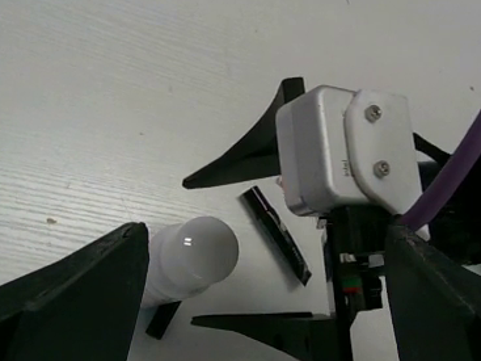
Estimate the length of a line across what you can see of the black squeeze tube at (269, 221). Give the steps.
Actual size: about 9.5 cm
Endpoints: (247, 190), (308, 277)
Apparent size = sqrt((308 - 247)^2 + (277 - 190)^2) = 106 px
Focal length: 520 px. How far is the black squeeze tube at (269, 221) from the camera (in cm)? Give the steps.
Depth = focal length * actual size / apparent size = 520 * 9.5 / 106 = 46.6 cm
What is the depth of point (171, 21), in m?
0.477
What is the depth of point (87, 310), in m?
0.105
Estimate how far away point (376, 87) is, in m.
0.583
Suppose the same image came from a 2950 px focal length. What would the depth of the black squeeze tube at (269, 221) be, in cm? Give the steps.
Depth = focal length * actual size / apparent size = 2950 * 9.5 / 106 = 264.4 cm
